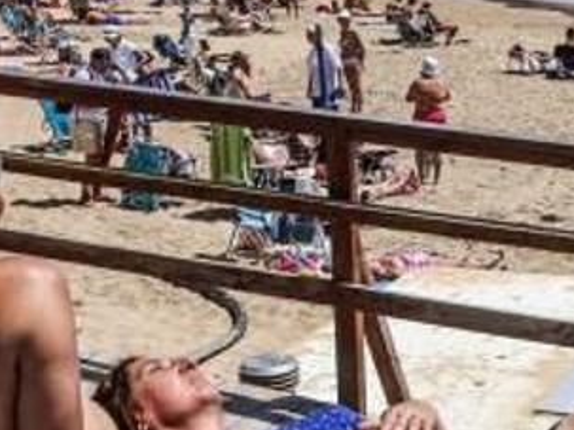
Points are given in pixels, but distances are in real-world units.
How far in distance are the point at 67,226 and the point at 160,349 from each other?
3.95 m

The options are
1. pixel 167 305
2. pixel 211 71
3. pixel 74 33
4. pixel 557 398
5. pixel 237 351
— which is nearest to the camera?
pixel 557 398

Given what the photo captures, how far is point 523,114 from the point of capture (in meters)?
18.5

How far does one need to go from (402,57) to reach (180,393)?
22.0 m

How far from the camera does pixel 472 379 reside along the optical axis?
21.2 feet

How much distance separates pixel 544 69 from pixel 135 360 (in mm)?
19635

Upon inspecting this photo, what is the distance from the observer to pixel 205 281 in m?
4.11

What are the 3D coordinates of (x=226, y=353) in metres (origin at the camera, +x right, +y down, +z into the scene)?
(-0.26, 0.60, 7.08)

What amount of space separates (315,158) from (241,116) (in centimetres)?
926

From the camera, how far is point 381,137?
3.65 metres

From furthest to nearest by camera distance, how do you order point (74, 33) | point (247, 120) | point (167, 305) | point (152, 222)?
1. point (74, 33)
2. point (152, 222)
3. point (167, 305)
4. point (247, 120)

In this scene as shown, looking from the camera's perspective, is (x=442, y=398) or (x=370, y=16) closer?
(x=442, y=398)

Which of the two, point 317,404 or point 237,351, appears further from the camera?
point 237,351

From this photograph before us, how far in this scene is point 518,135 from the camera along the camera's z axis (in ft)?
11.8

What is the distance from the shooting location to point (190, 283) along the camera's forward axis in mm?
4203

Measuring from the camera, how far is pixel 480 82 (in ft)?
70.7

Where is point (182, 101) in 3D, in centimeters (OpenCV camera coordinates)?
(-26, -28, 401)

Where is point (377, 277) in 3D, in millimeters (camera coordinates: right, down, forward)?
(489, 337, 8649)

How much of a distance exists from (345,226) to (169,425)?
105 cm

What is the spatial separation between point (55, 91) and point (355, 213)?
3.12 ft

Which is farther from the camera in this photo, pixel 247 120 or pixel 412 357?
pixel 412 357

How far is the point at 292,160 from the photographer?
13.2 m

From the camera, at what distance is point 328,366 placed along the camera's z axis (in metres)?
6.79
